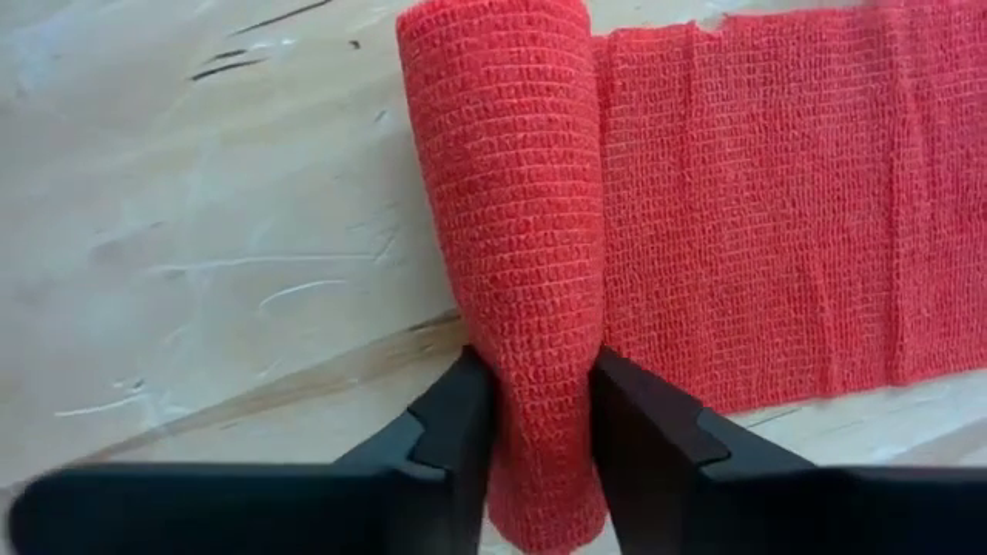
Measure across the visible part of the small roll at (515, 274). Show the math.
Actual size ≈ 3.0 cm
Endpoints: (451, 284), (603, 261)
Size in pixels = √((603 - 451)² + (284 - 261)²) = 154 px
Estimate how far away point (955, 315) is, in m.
0.137
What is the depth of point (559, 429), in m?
0.090
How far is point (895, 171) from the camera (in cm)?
12.7
